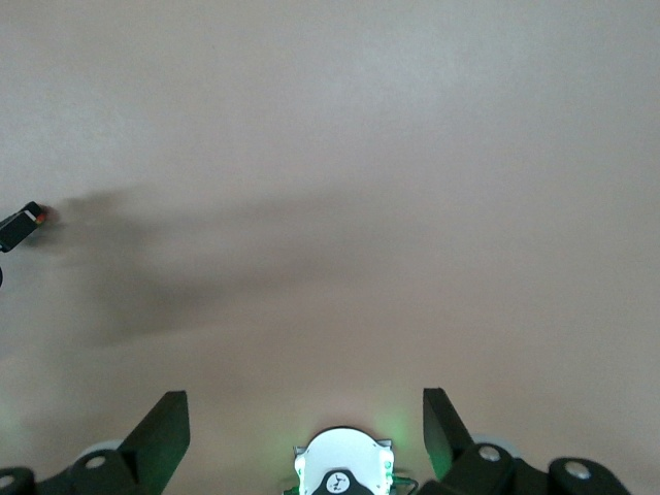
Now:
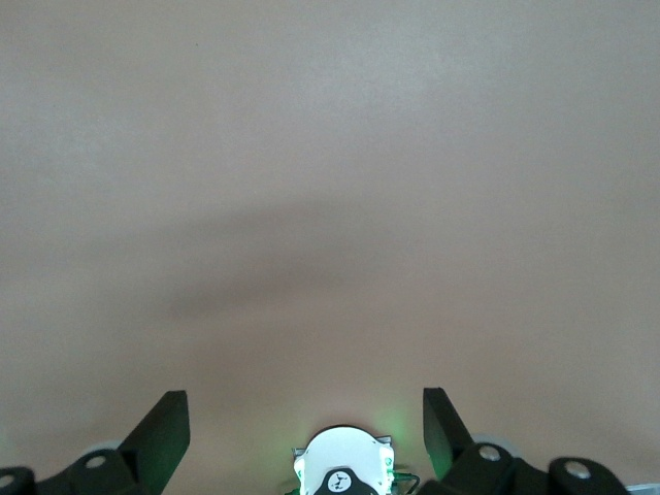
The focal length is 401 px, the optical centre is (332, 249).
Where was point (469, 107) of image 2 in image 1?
[482, 116]
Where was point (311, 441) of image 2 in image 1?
[312, 441]
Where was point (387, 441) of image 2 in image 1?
[387, 445]
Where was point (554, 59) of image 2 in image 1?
[570, 70]
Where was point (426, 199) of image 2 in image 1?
[435, 206]
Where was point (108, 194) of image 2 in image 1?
[123, 190]
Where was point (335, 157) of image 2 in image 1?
[346, 161]
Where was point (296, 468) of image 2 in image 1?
[296, 466]
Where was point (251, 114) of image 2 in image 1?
[264, 117]
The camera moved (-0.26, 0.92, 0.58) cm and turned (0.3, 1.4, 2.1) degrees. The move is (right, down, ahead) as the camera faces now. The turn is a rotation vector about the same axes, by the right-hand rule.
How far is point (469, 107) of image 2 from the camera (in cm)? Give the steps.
In image 1: (482, 116)
Lens distortion: small
Corrected for the turn = (482, 116) rotated by (-0.3, -1.4, -2.1) degrees = (466, 114)
Parallax in y = 114 − 107 = 7 px, too small to triangulate
Depth by eye ≈ 57.8 cm
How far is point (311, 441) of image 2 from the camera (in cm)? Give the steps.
In image 1: (312, 441)
Lens distortion: small
Corrected for the turn = (312, 441) rotated by (-0.3, -1.4, -2.1) degrees = (309, 445)
Parallax in y = 445 − 441 = 4 px, too small to triangulate
Depth by eye ≈ 74.2 cm
